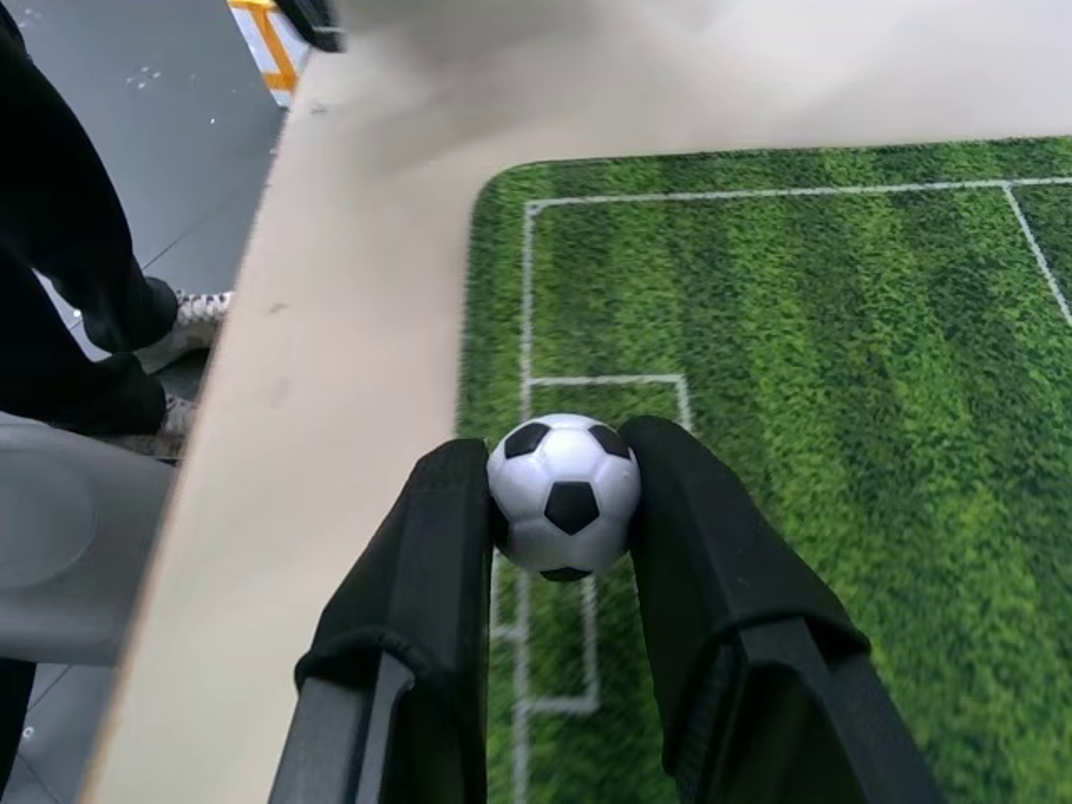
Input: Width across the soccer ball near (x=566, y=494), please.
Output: 1.8 cm
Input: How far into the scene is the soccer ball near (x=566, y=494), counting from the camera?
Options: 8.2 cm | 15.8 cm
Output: 8.2 cm
